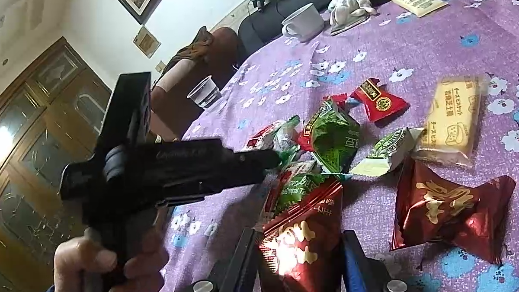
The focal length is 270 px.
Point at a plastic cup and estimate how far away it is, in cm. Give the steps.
Location: (205, 93)
Opposite edges: (195, 104), (216, 84)
Span in the image = √((216 - 195)² + (104 - 84)²) = 29 px
Actual span ≈ 6.6 cm
Distance = focal length · actual span / span in the image = 270 · 6.6 / 29 = 61.4 cm
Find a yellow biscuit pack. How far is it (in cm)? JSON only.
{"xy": [454, 121], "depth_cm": 15.4}
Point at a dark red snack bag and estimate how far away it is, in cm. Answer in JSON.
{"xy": [302, 260], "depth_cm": 10.0}
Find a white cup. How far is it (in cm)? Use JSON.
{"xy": [305, 22], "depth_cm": 52.0}
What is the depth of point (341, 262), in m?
0.106
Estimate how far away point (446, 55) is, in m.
0.218
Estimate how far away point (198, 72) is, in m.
1.554
